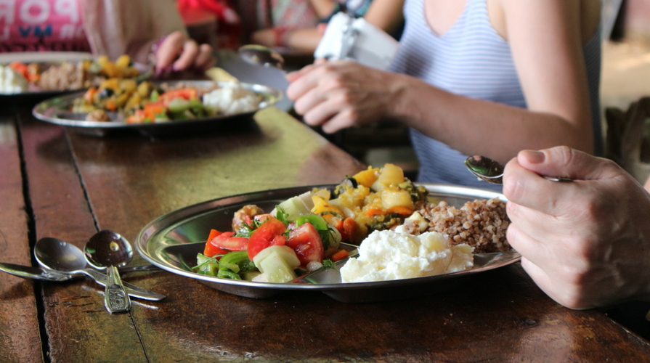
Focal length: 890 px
When the mashed white food at x=406, y=256 and the second stainless steel plate at x=149, y=128 are compared by distance to the camera, the closer is the mashed white food.
The overall length of the mashed white food at x=406, y=256 works out to 9.0 cm.
Tip to tip, the second stainless steel plate at x=149, y=128 measures about 33.4 cm.
Taking its longest dimension, the plate of food at x=336, y=239 measures about 28.7 cm.
